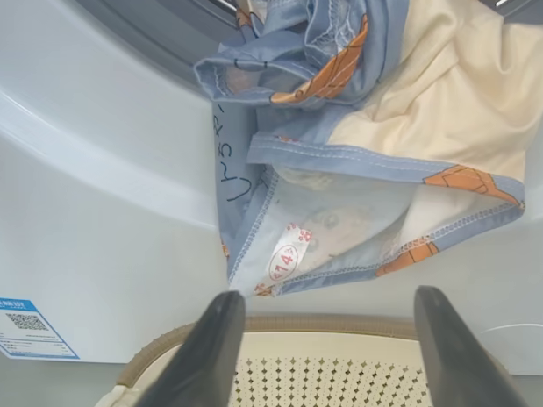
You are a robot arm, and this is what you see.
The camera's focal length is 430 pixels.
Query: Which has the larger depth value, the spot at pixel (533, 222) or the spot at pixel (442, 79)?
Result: Between the spot at pixel (533, 222) and the spot at pixel (442, 79), the greater distance from the camera belongs to the spot at pixel (533, 222).
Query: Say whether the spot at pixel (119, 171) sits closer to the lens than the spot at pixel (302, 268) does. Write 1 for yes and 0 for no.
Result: 0
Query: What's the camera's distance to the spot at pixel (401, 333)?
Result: The depth of the spot at pixel (401, 333) is 32.1 cm.
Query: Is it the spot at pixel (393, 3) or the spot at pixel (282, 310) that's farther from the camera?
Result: For the spot at pixel (393, 3) versus the spot at pixel (282, 310), the deeper object is the spot at pixel (282, 310).
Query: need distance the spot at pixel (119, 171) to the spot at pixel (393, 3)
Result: The distance of the spot at pixel (119, 171) from the spot at pixel (393, 3) is about 17.6 cm.
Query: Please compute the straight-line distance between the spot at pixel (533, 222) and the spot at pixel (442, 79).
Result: Taking depth into account, the spot at pixel (533, 222) and the spot at pixel (442, 79) are 12.7 cm apart.
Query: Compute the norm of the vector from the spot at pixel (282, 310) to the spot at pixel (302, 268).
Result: A string stretched from the spot at pixel (282, 310) to the spot at pixel (302, 268) would measure 12.1 cm.
